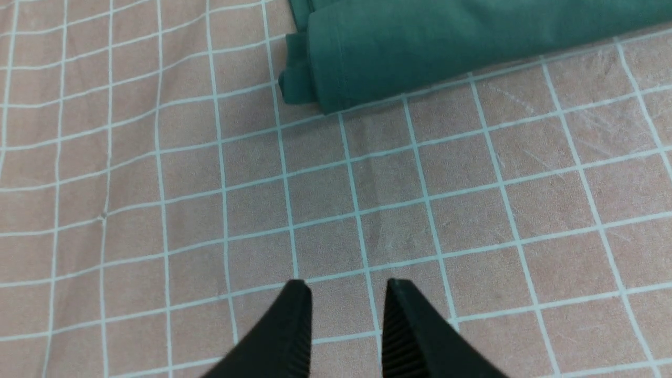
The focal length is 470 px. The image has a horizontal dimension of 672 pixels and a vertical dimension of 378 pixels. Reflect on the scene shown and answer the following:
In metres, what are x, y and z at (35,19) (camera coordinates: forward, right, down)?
(0.447, -0.285, -0.165)

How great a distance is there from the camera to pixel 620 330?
26.6 cm

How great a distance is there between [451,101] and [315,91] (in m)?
0.10

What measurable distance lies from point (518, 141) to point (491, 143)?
0.057 feet

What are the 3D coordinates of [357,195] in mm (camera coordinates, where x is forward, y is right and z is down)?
(324, 13, 0)

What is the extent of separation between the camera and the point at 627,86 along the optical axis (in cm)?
30.6

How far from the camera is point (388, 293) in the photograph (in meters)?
0.11

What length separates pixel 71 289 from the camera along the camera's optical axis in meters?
0.35

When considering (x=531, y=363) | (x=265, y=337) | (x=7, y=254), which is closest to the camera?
(x=265, y=337)

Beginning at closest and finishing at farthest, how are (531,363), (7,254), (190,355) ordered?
1. (531,363)
2. (190,355)
3. (7,254)

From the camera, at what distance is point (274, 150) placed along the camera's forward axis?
1.143 ft

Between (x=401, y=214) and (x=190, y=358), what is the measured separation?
16.9cm

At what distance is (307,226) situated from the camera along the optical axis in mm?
325

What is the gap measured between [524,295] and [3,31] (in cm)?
50.0

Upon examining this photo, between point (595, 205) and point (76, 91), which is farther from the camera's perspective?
point (76, 91)

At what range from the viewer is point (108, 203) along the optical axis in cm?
36.6

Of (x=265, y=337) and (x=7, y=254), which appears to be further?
(x=7, y=254)

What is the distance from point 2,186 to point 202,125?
0.587ft

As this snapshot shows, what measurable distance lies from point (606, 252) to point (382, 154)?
0.15m

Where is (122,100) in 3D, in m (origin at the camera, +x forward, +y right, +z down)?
(0.395, -0.179, -0.079)

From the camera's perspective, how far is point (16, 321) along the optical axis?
353 mm

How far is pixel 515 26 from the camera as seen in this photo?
29.5 cm

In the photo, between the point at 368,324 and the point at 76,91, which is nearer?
the point at 368,324
